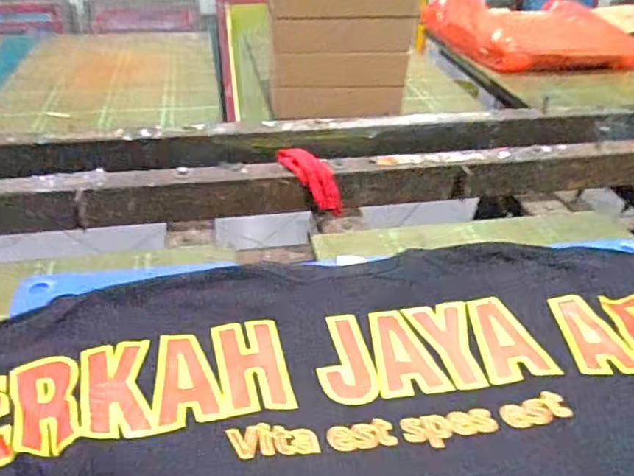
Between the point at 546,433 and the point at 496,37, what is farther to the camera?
the point at 496,37

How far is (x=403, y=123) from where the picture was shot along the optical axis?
2.680 feet

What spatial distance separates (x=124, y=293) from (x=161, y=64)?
2.343ft

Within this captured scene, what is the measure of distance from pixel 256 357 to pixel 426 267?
20.9 cm

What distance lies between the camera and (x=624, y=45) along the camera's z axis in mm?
1311

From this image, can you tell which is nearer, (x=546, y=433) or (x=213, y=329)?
(x=546, y=433)

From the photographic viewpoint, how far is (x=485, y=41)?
3.971 ft

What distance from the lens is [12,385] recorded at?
17.26 inches

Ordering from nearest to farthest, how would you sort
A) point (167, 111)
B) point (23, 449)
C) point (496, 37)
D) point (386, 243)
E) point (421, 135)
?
point (23, 449), point (386, 243), point (421, 135), point (167, 111), point (496, 37)

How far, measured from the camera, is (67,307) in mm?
492

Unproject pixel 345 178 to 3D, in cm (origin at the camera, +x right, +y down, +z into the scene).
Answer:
(3.8, -7.8, 71.3)

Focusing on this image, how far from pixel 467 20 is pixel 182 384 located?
3.664 ft

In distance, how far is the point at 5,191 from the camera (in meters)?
0.627

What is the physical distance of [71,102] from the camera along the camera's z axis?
0.937 m

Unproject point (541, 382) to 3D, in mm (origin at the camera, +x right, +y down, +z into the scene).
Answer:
(188, 121, 456)

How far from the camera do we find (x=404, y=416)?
0.438 metres

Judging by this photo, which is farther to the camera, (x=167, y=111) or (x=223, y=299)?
(x=167, y=111)

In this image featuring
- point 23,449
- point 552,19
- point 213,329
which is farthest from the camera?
point 552,19

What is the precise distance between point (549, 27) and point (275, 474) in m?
1.367

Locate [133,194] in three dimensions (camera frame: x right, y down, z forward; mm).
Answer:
(-220, -52, 654)

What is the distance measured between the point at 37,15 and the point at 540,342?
2.634m

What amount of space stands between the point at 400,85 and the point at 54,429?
725mm

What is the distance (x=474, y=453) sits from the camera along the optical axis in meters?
0.413
